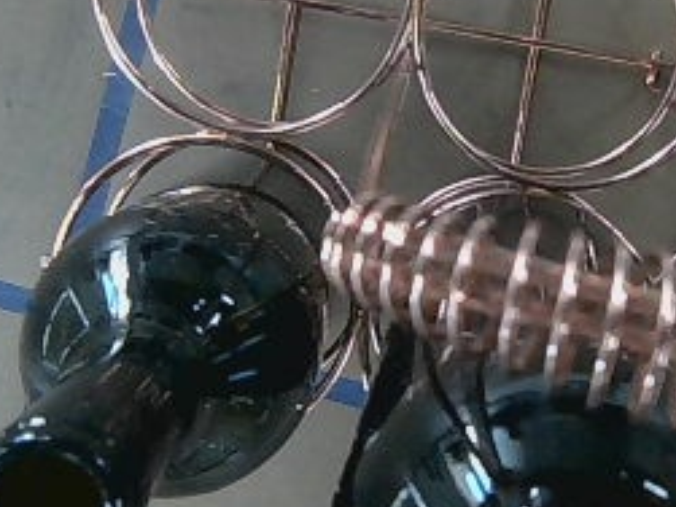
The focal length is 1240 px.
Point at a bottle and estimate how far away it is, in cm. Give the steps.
Position in the image: (173, 319)
Edge pixels: (60, 255), (205, 489)
Size in the image = √((205 − 60)² + (489 − 255)²) = 275 px
Actual size ≈ 6.5 cm
Distance from the camera = focal length × actual size ÷ size in the image = 1240 × 6.5 ÷ 275 = 29.3 cm
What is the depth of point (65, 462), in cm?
20.5
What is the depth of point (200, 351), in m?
0.28
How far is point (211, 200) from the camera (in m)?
0.31
